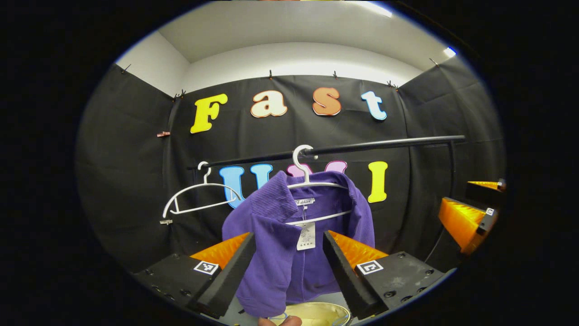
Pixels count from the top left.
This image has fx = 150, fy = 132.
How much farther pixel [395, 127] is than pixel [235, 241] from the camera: six hundred ninety-seven millimetres.
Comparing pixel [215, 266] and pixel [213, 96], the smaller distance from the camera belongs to pixel [215, 266].
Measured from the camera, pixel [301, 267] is three hundred thirteen millimetres away.
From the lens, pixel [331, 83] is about eight hundred eighty-one millimetres away.
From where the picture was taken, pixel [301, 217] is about three hundred eighteen millimetres away.
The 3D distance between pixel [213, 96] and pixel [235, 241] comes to one thousand one hundred thirty-five millimetres.
